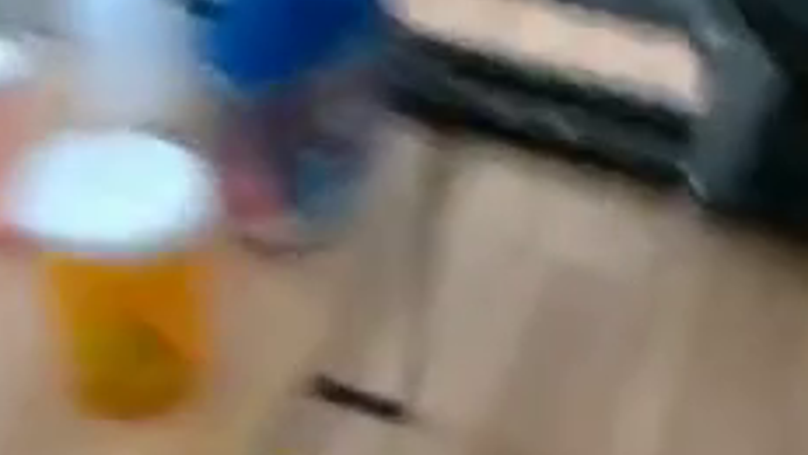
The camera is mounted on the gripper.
object width the white cap located at (113, 194): 51 mm
